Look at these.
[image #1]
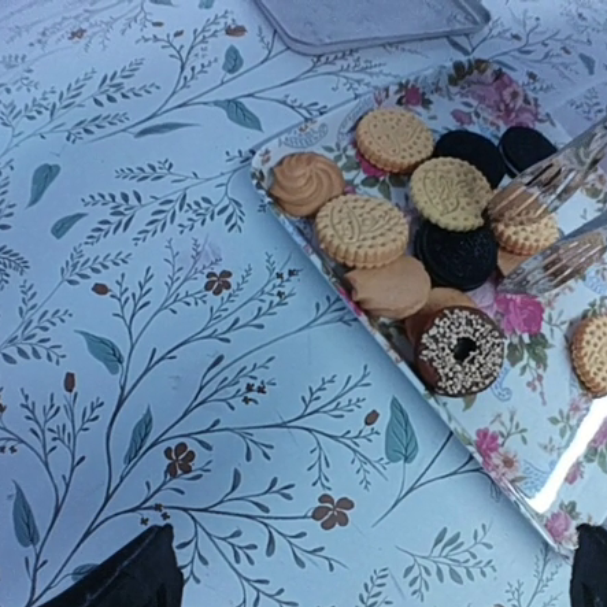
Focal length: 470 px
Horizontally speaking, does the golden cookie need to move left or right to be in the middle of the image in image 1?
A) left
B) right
A) left
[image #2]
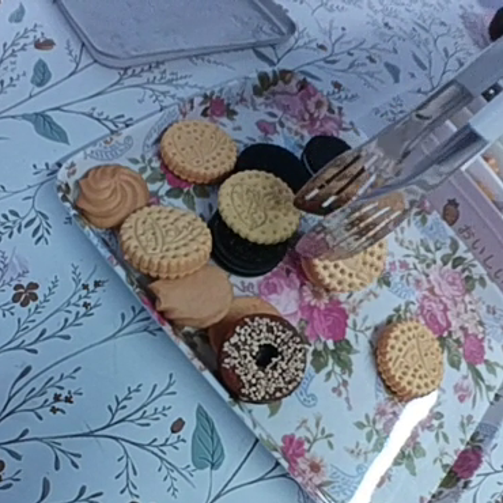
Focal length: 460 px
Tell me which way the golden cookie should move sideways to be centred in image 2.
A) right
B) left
A) right
